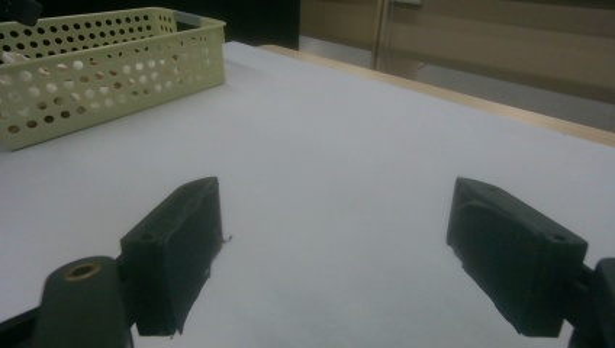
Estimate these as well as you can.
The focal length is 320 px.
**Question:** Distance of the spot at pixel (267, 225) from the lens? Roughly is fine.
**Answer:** 235 mm

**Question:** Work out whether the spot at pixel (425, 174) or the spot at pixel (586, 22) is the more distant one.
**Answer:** the spot at pixel (586, 22)

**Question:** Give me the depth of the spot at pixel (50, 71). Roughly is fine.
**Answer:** 309 mm

